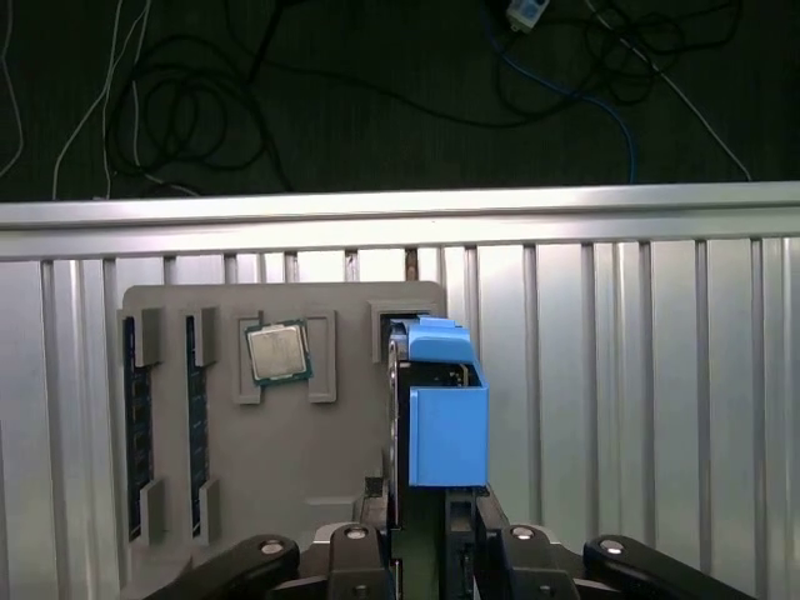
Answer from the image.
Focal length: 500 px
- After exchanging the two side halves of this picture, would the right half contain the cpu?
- Yes
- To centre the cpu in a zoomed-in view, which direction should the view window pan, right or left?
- Left
